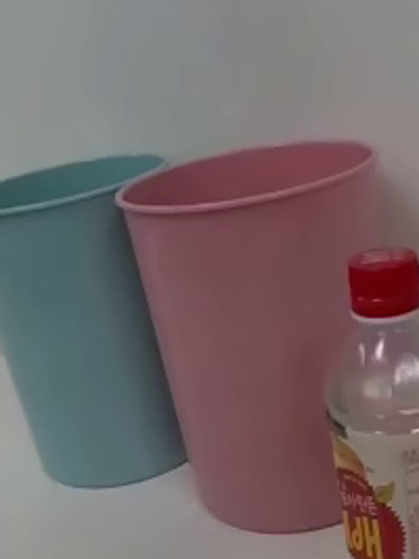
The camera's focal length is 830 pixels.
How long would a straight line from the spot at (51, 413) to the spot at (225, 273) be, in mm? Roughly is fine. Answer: 218mm
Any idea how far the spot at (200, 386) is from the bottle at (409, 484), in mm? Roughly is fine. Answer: 183mm
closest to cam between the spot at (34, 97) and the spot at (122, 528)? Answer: the spot at (122, 528)
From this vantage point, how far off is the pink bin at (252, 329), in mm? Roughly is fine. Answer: 474mm
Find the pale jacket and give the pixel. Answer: I can't find the pale jacket in this picture.
